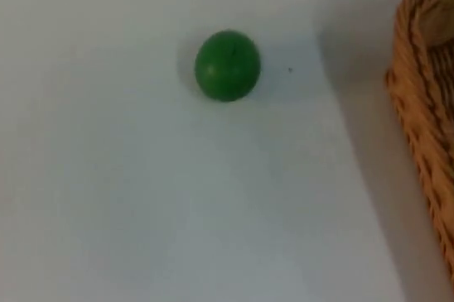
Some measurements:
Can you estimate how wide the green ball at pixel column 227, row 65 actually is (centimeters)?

About 4.3 cm.

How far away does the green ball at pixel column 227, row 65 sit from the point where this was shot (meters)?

About 0.322 m.

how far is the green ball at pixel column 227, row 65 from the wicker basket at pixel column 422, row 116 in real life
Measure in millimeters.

About 124 mm.

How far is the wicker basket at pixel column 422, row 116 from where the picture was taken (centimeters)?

About 31.6 cm.

